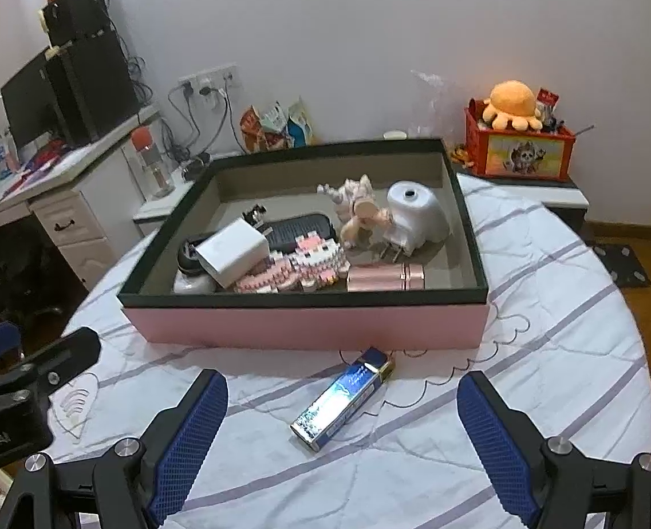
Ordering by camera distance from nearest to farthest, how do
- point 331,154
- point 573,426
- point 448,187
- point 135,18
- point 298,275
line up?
point 573,426 → point 298,275 → point 448,187 → point 331,154 → point 135,18

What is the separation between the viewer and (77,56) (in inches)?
30.76

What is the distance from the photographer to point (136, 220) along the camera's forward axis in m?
1.104

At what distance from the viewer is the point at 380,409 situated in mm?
210

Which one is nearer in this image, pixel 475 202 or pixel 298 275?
pixel 298 275

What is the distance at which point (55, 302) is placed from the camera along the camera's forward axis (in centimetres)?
146.9

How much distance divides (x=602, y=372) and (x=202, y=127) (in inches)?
54.72

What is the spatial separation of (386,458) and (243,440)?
9.3 centimetres

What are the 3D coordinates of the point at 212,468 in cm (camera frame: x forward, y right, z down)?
(19.4, -7.5, 13.1)

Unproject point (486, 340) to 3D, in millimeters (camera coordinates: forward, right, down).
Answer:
(231, 116, 54)

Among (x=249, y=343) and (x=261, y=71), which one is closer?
(x=249, y=343)

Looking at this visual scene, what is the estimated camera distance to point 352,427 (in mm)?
205

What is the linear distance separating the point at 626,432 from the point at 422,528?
0.493 ft

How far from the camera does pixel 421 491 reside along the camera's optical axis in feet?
0.538

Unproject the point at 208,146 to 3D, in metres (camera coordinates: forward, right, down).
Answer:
(1.294, -0.463, -0.470)

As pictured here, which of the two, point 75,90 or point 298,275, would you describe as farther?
point 75,90

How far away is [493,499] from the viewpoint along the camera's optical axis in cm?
14.9

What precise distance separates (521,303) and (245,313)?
210 mm

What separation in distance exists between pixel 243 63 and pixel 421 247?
1088 mm

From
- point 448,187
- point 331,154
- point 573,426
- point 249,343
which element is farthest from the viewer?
point 331,154

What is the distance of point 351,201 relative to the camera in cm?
28.5

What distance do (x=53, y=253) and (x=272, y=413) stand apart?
2.051 meters

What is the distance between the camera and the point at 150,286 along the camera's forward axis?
0.297 m
